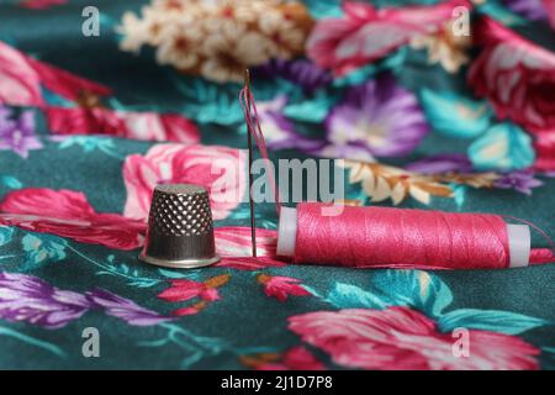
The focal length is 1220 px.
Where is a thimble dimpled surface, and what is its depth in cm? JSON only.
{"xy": [180, 227], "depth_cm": 30.5}
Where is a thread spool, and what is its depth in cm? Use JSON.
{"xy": [401, 237], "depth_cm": 31.2}
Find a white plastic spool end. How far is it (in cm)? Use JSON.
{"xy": [287, 232], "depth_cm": 31.2}
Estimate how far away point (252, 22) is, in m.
0.439
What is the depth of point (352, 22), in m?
0.438
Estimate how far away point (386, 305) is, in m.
0.286
